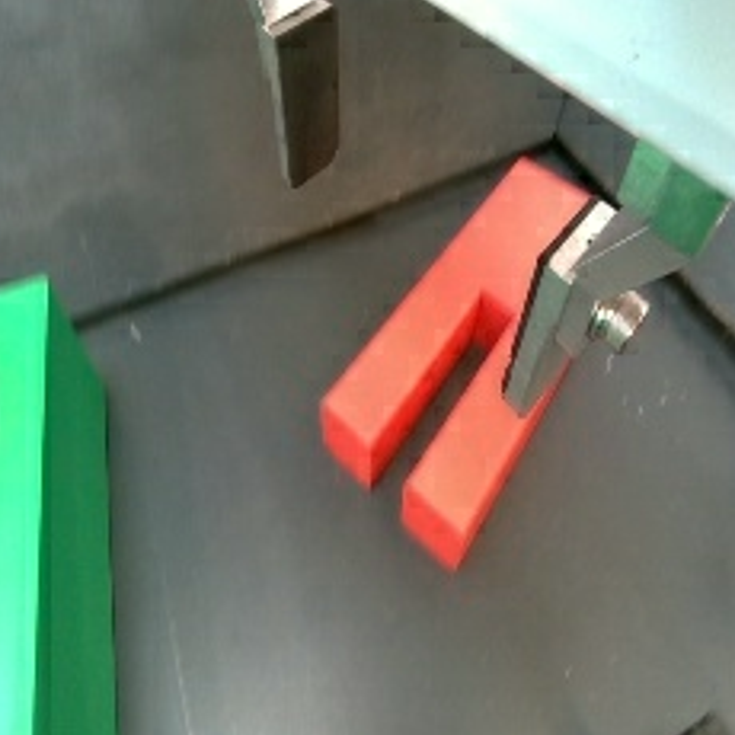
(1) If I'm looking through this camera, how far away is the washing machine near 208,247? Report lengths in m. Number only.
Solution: Not in frame.
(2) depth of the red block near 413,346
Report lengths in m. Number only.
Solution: 0.197
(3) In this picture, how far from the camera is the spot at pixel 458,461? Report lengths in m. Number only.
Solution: 0.173
